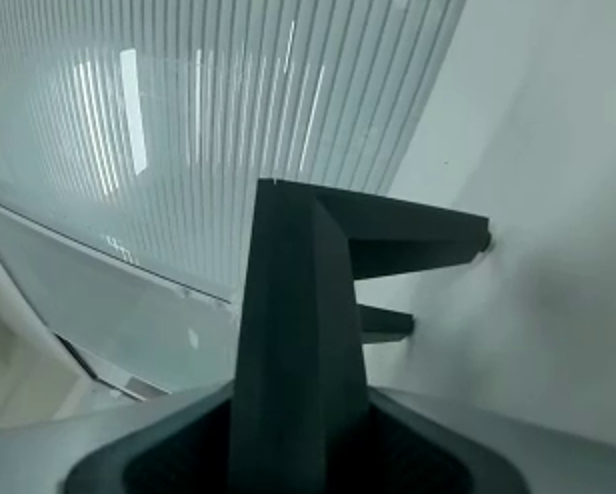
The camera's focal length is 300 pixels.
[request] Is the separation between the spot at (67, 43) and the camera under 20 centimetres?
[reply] No
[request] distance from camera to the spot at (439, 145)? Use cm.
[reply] 30.1 centimetres
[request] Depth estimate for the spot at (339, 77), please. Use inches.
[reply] 15.6 inches
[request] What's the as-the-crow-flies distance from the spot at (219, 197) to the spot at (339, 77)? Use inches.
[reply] 12.4 inches
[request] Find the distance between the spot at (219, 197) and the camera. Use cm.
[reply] 57.0 centimetres
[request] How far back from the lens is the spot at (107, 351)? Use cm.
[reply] 131.1 centimetres
